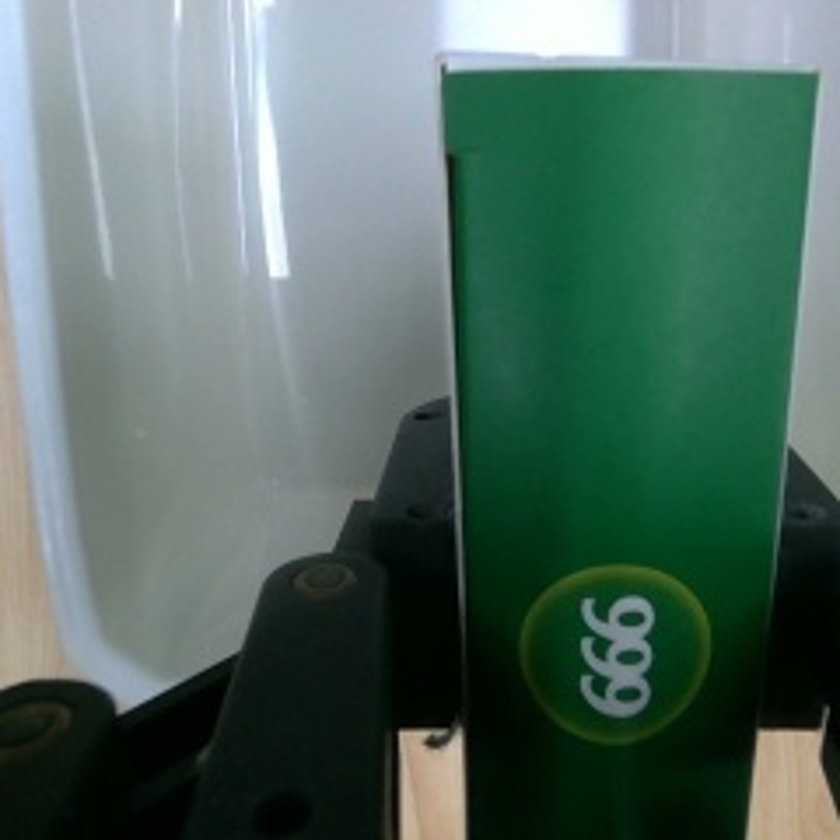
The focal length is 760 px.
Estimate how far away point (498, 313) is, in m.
0.066
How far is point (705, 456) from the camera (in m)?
0.069
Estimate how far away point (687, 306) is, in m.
0.066
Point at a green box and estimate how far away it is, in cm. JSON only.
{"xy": [628, 169], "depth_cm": 6.3}
